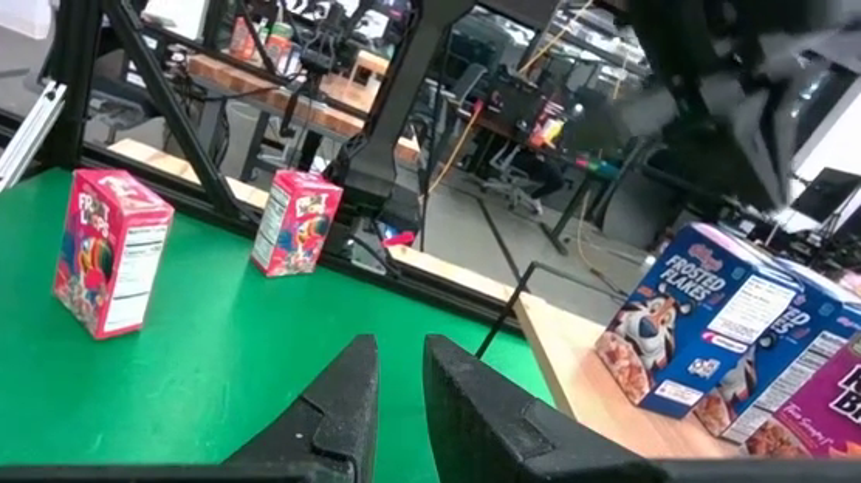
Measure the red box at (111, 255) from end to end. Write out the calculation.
Real size: about 13.8 cm
Edge pixels: (97, 338), (127, 172)
Size in the image = sqrt((127 - 97)^2 + (338 - 172)^2) = 169 px
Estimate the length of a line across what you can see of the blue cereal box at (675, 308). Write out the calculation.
Real size: about 8.4 cm
Edge pixels: (642, 279), (738, 361)
Size in the image = sqrt((738 - 642)^2 + (361 - 279)^2) = 126 px
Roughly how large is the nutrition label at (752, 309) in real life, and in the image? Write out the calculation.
Real size: about 4.1 cm
Edge pixels: (728, 337), (775, 284)
Size in the image = sqrt((775 - 728)^2 + (337 - 284)^2) = 71 px
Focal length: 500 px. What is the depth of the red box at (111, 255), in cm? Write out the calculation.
Distance from the camera = focal length * real size / size in the image = 500 * 13.8 / 169 = 40.8 cm
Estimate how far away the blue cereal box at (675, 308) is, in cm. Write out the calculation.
Distance from the camera = focal length * real size / size in the image = 500 * 8.4 / 126 = 33.3 cm
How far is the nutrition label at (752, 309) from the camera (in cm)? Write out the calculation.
Distance from the camera = focal length * real size / size in the image = 500 * 4.1 / 71 = 28.9 cm
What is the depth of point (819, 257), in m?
3.20
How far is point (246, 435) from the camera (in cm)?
39.2
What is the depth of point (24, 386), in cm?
35.2
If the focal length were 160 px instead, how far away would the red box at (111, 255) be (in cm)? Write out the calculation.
Distance from the camera = focal length * real size / size in the image = 160 * 13.8 / 169 = 13.1 cm
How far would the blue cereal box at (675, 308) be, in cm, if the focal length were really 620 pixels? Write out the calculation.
Distance from the camera = focal length * real size / size in the image = 620 * 8.4 / 126 = 41.3 cm
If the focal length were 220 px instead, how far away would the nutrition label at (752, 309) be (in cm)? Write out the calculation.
Distance from the camera = focal length * real size / size in the image = 220 * 4.1 / 71 = 12.7 cm
